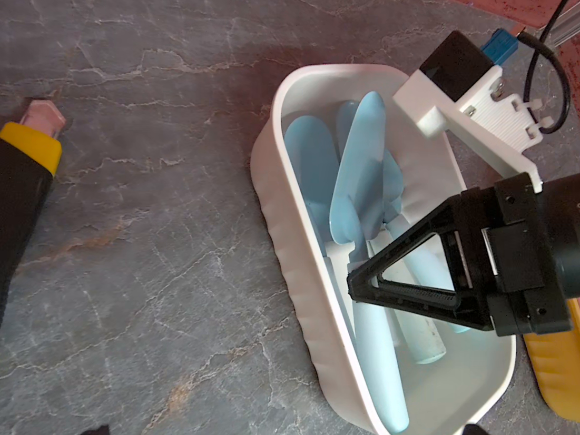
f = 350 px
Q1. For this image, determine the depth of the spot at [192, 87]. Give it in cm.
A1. 27

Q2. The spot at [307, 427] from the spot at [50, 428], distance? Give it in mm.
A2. 156

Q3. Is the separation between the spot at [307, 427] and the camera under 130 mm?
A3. Nope

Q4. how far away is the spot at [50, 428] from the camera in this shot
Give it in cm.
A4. 17

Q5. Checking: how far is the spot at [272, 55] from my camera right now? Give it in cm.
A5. 32

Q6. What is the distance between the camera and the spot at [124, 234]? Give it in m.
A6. 0.22

